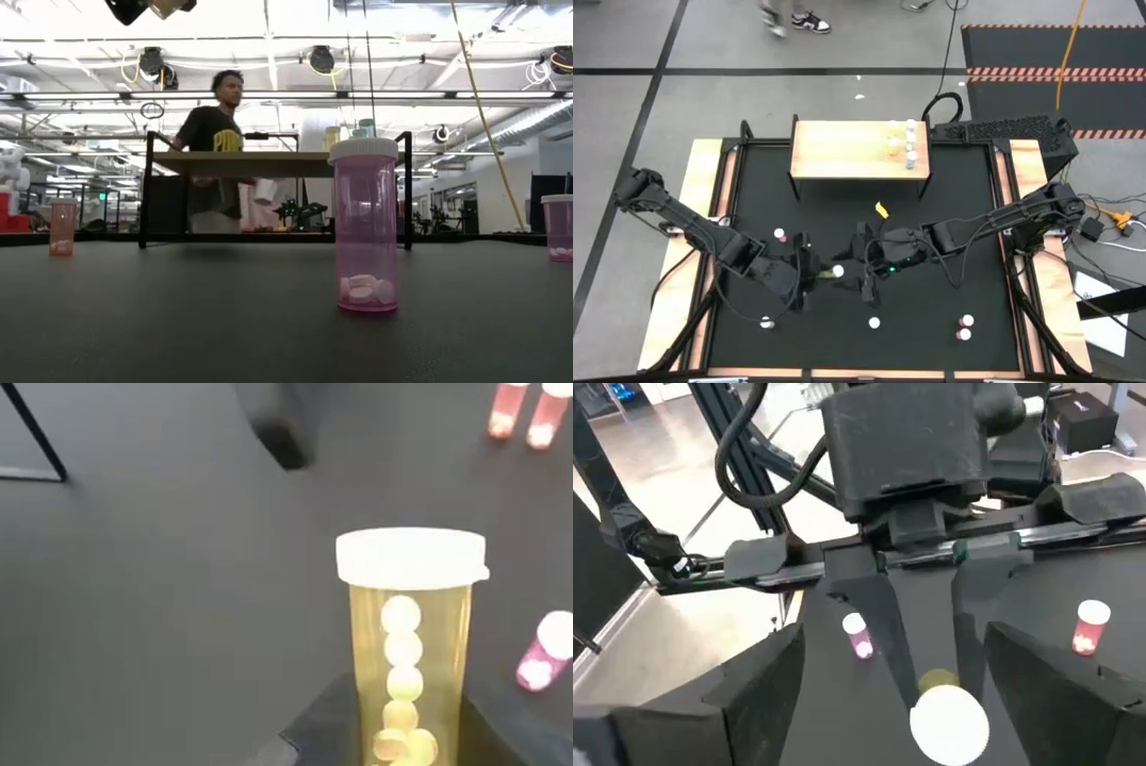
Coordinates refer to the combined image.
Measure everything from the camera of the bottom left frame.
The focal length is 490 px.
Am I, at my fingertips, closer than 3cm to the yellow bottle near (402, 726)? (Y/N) Y
